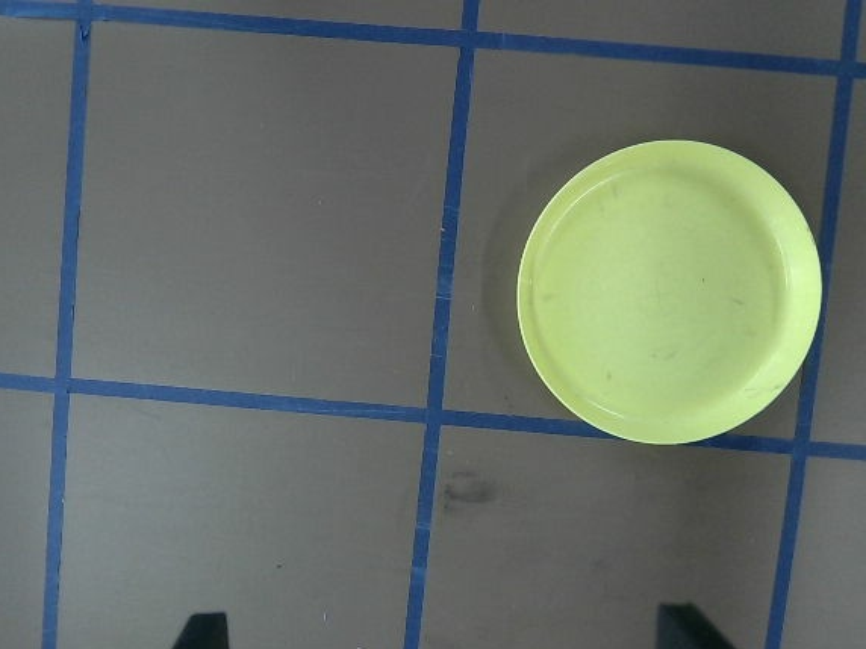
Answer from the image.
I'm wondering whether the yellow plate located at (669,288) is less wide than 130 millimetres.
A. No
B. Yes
A
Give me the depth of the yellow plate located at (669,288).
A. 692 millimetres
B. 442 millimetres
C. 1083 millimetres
B
